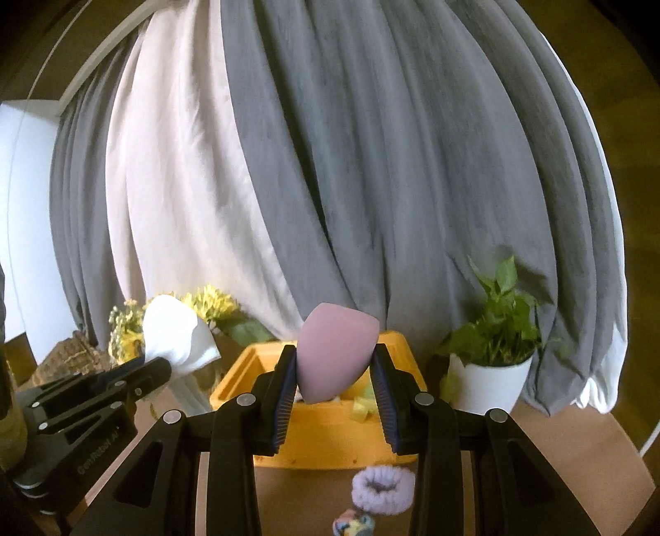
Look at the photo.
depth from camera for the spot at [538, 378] 34.2 cm
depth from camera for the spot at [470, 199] 36.5 cm
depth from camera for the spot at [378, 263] 45.2 cm
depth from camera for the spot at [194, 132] 38.5 cm
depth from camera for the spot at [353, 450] 30.8 cm
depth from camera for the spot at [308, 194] 40.2 cm
